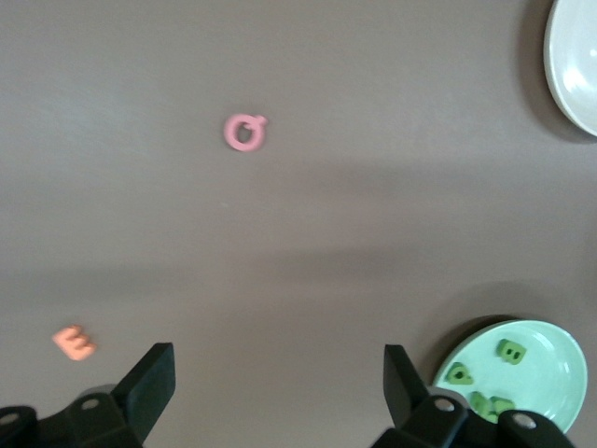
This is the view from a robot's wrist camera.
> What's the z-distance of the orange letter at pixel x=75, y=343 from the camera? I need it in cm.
34.5
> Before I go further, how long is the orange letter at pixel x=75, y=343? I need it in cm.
3.7
